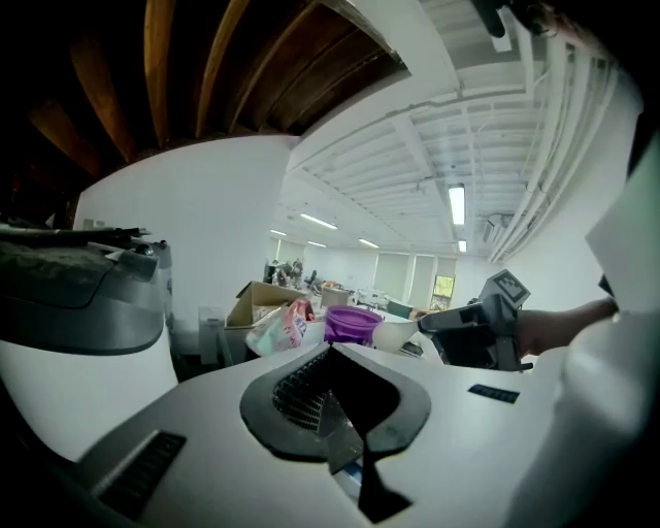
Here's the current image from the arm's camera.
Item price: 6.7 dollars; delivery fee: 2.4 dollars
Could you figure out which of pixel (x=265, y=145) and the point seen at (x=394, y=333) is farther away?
Pixel (x=265, y=145).
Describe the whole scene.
A wide fisheye view shows a white-walled, office-like room with lit ceiling lights and exposed wooden beams overhead at the upper left. A pale surface with a dark opening fills the foreground, with a purple container, an open cardboard box and a plastic bag just beyond it. On the right, an arm reaches in beside a dark device with a square black-and-white marker.
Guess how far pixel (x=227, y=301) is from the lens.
About 1.314 meters.
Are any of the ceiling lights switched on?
Yes, several are lit.
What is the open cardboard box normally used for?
Storing or shipping things.
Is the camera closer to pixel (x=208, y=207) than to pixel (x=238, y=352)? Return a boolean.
False
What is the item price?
6.7 dollars
